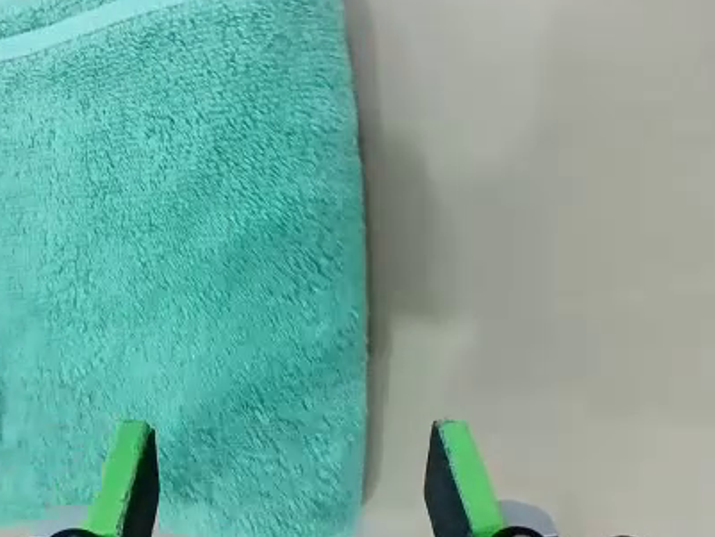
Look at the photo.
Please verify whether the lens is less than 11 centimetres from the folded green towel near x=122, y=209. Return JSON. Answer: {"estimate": false}
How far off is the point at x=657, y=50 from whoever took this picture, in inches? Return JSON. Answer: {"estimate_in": 6.1}
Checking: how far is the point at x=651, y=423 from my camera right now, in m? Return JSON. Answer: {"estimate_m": 0.175}
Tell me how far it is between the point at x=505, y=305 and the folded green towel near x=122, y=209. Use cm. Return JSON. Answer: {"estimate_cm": 11.0}
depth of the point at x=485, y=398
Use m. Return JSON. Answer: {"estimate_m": 0.183}
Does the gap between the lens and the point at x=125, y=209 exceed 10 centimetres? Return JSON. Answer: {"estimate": true}
